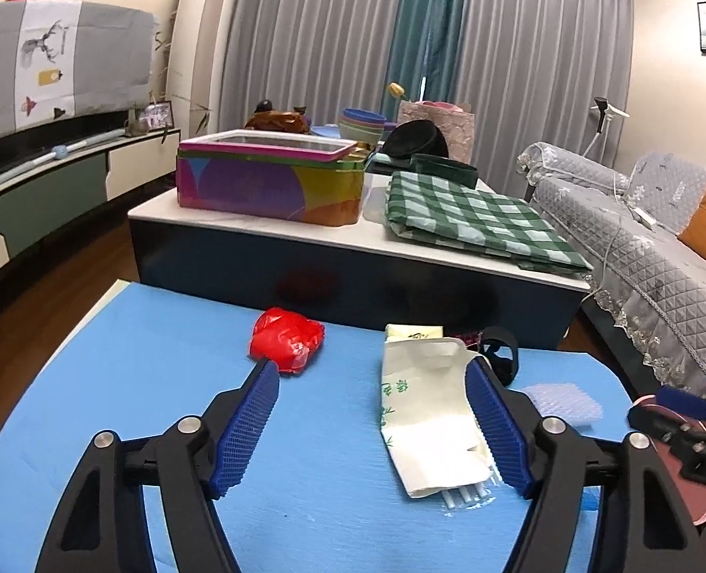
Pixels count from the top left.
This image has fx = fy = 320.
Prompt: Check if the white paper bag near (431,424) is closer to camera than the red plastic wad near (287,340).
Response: Yes.

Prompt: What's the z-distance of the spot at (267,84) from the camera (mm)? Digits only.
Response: 1796

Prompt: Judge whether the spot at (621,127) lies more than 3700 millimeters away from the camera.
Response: No.

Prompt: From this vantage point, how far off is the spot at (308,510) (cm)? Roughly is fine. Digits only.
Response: 18

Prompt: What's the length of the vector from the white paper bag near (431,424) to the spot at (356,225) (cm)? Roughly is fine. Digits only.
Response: 23

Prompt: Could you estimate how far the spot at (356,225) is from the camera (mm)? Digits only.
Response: 362

